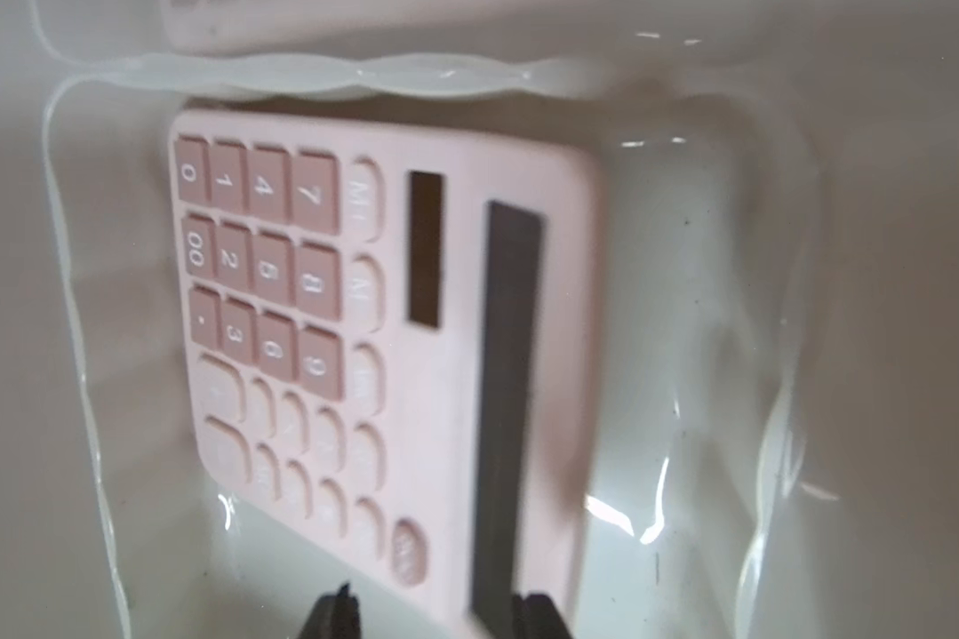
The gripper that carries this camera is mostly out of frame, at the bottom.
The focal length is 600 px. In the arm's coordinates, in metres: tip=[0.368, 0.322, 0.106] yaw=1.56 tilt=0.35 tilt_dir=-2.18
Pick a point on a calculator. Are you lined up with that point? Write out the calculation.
Calculator: pixel (387, 332)
Where the gripper would land: (539, 386)
Gap right in the picture: about -0.024 m
Gap up in the picture: about 0.032 m
Picture right, in the arm's axes = (cos(yaw), sin(yaw)) = (cos(1.56), sin(1.56)) = (0.011, 1.000)
Picture up, in the arm's axes = (-sin(yaw), cos(yaw)) = (-1.000, 0.011)
Move = gap right * picture right + gap up * picture up = -0.024 * (0.011, 1.000) + 0.032 * (-1.000, 0.011) = (-0.032, -0.024) m
Goal = tip + move = (0.368, 0.322) + (-0.032, -0.024) = (0.336, 0.298) m
Length of the move = sqrt((-0.032)^2 + (-0.024)^2) = 0.040 m
Lined up (within 0.02 m)? 0.040 >= 0.02, so no
